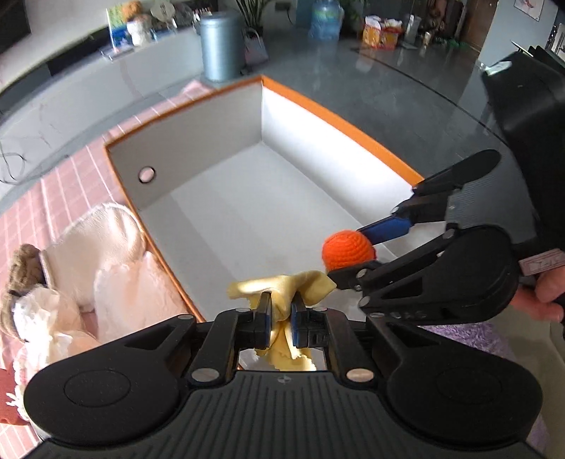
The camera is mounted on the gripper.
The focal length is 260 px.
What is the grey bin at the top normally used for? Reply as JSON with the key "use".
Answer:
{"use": "holding trash"}
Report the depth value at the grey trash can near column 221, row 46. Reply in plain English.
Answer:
The distance from the camera to the grey trash can near column 221, row 46 is 110.9 centimetres.
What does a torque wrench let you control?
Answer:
It lets you control how tightly a bolt or nut is turned.
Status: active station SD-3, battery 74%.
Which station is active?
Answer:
The active station is SD-3.
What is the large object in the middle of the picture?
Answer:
It is an open white box with an orange rim.
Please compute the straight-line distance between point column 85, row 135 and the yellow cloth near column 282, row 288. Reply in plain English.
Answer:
The Euclidean distance from point column 85, row 135 to the yellow cloth near column 282, row 288 measures 149.3 centimetres.
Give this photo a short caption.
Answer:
Two black grippers hold small items over an open bin.
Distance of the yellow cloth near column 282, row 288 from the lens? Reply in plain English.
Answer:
The range from the camera to the yellow cloth near column 282, row 288 is 13.1 centimetres.
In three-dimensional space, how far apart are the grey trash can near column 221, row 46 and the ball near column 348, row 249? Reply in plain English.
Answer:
The Euclidean distance from the grey trash can near column 221, row 46 to the ball near column 348, row 249 measures 141.8 centimetres.
